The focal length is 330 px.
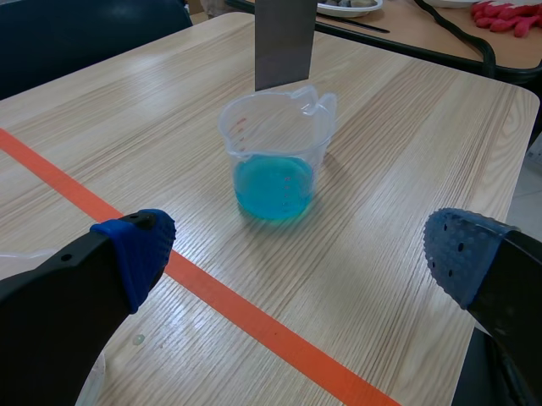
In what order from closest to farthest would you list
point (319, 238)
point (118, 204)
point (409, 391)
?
point (409, 391) < point (319, 238) < point (118, 204)

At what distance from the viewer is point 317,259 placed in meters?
0.280

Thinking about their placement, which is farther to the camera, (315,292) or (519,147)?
(519,147)

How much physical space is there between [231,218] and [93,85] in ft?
1.085

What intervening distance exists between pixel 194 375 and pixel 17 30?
55.1cm

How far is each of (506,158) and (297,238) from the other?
272 millimetres

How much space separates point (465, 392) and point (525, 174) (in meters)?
1.546

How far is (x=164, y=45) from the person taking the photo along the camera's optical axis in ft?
1.890

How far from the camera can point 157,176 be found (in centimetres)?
34.5

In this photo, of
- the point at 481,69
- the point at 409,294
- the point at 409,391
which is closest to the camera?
the point at 409,391

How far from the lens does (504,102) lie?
46.2 centimetres

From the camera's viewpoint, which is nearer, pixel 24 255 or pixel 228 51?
pixel 24 255

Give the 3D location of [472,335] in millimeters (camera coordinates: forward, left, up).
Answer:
(237, -144, -91)

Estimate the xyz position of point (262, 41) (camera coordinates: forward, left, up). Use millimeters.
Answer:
(209, 7, 106)

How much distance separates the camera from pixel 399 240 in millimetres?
294

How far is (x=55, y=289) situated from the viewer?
6.6 cm

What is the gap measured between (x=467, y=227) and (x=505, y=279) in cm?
1.7

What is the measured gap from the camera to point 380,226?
1.002 ft

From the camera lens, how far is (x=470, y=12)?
72.2 centimetres

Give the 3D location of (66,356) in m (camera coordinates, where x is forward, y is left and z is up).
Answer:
(0.071, 0.044, -0.032)

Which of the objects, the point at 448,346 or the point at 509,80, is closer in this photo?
the point at 448,346

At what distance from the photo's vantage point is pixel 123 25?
0.574m

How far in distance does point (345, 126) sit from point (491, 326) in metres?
0.353
